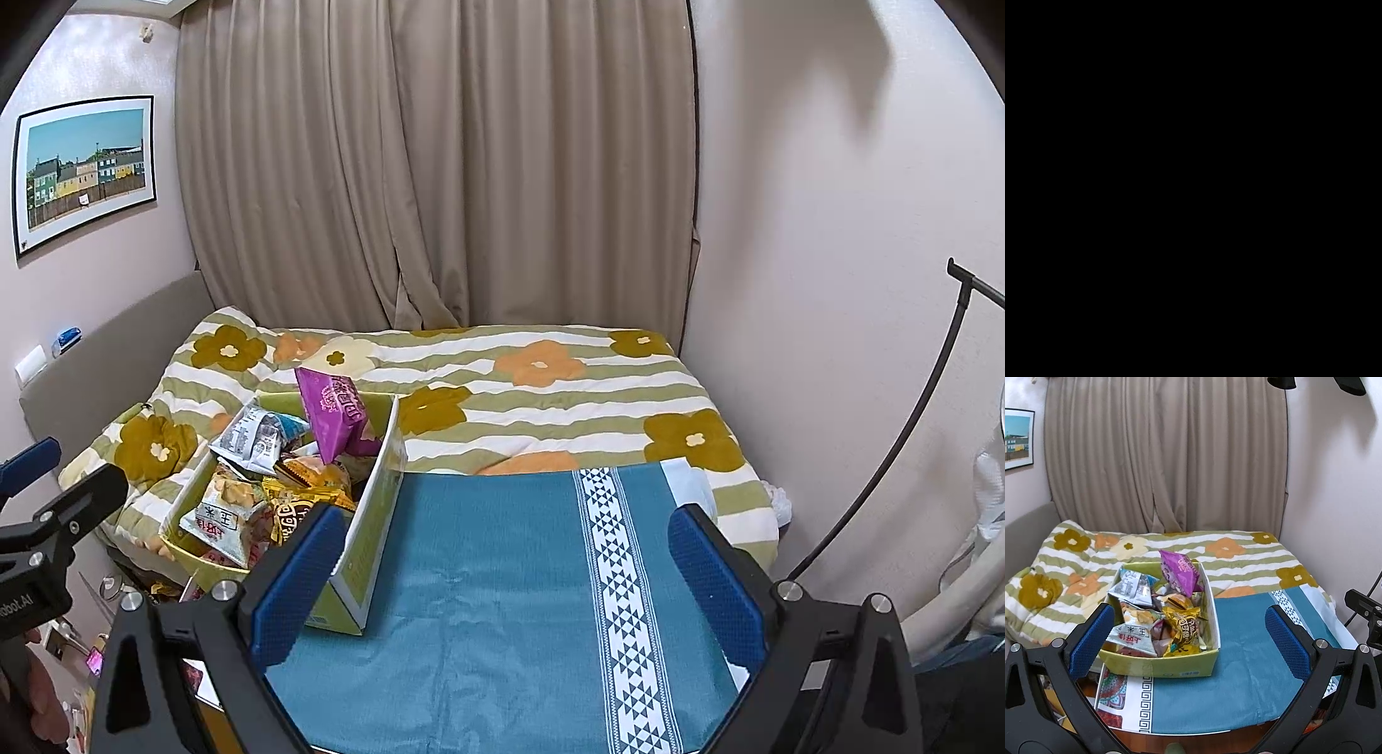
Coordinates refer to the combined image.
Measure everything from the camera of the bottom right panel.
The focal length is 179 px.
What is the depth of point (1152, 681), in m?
0.350
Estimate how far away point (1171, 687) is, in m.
0.339
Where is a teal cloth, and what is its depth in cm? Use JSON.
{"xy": [1248, 638], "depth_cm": 46.4}
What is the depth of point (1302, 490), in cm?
115.4
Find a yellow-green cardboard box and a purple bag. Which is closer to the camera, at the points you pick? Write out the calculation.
Yellow-green cardboard box: at (1161, 663), depth ≈ 30.7 cm
Purple bag: at (1179, 574), depth ≈ 45.6 cm
Depths: 30.7 < 45.6
Closer: yellow-green cardboard box
